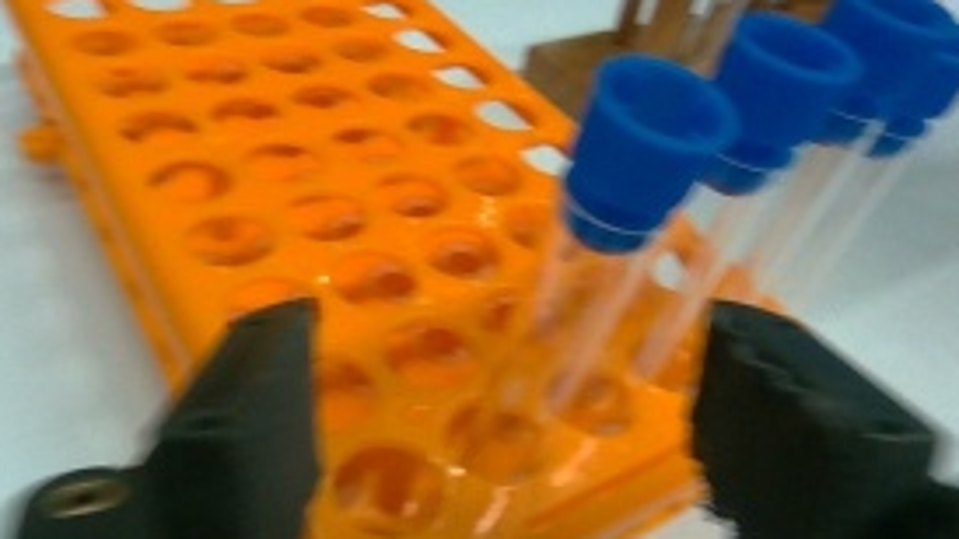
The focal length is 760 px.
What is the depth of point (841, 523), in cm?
7.1
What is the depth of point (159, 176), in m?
0.17
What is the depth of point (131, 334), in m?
0.20
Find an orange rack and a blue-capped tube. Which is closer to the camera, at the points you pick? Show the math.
Orange rack: pixel (299, 145), depth ≈ 18.9 cm
Blue-capped tube: pixel (677, 145), depth ≈ 7.9 cm
Compare the depths: 7.9 < 18.9
Closer: blue-capped tube
